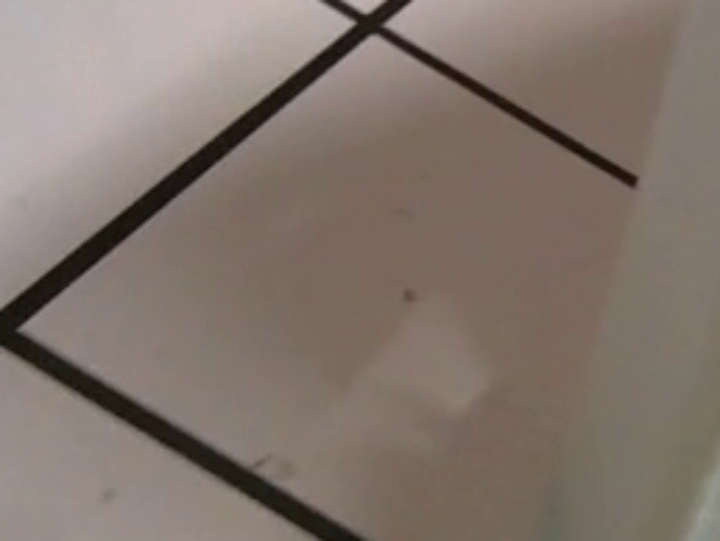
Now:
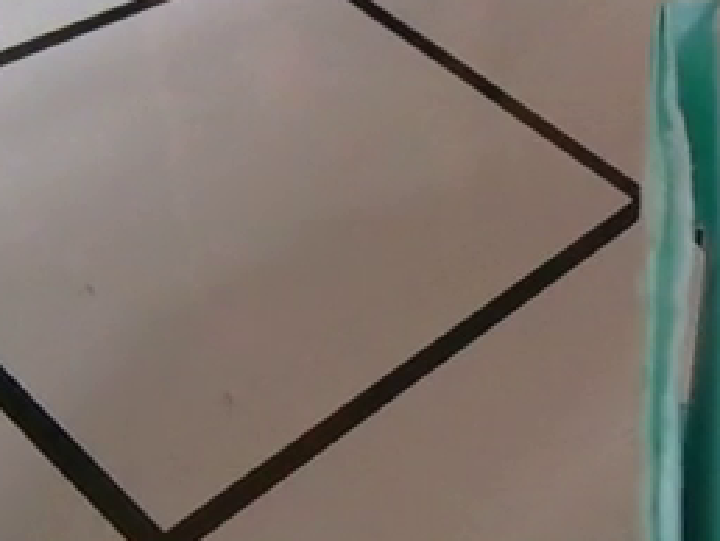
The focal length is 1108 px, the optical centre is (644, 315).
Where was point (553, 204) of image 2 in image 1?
[286, 27]
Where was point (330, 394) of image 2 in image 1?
[119, 193]
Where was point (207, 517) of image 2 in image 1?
[31, 299]
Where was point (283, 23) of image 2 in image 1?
out of view
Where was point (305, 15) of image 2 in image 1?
out of view
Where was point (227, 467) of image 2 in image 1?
[38, 258]
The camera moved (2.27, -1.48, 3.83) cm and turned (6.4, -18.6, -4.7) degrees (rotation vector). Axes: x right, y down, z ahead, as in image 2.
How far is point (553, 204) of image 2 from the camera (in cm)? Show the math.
Same point in image 1: (286, 27)
Lens distortion: small
Without the rotation = (286, 27) rotated by (-6.4, 18.6, 4.7) degrees = (679, 155)
Shift in x = 679 - 553 = 126 px
Pixels from centre = 679 - 644 = 35 px
Depth = (focal length * move right - pixels from centre * move ahead) / shift = (1108 * 2.27 - 35 * 3.83) / 126 = (2515.16 - 134.05) / 126 = 2381.11 / 126 = 18.9 cm
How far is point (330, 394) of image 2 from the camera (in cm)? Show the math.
Same point in image 1: (119, 193)
Lens distortion: small
Without the rotation = (119, 193) rotated by (-6.4, 18.6, 4.7) degrees = (520, 299)
Shift in x = 520 - 330 = 190 px
Pixels from centre = 520 - 644 = -124 px
Depth = (focal length * move right - pixels from centre * move ahead) / shift = (1108 * 2.27 - (-124) * 3.83) / 190 = (2515.16 - (-474.92)) / 190 = 2990.08 / 190 = 15.7 cm
